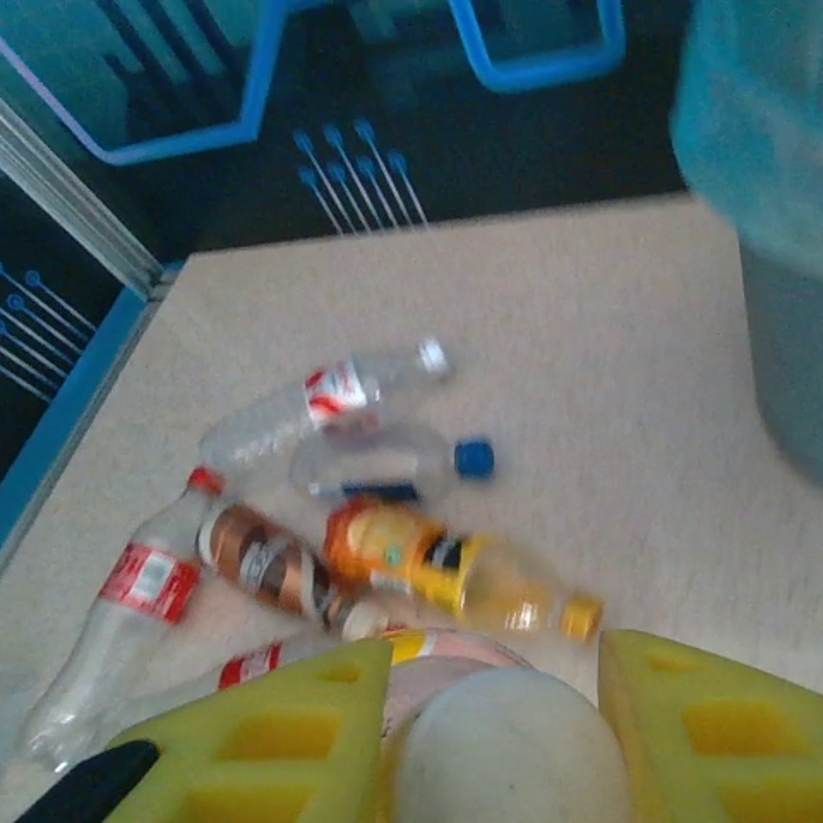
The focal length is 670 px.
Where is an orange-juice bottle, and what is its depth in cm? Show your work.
Location: (479, 578)
Edge pixels: (450, 613), (476, 533)
Size in pixels = sqrt((476 - 450)^2 + (613 - 533)^2) = 84 px
True size ≈ 5.4 cm
Distance = focal length * true size / size in pixels = 670 * 5.4 / 84 = 43.1 cm
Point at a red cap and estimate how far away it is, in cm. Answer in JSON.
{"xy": [204, 479], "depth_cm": 57.7}
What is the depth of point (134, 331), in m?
0.85
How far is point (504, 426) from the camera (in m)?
0.56
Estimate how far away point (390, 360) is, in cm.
56.8
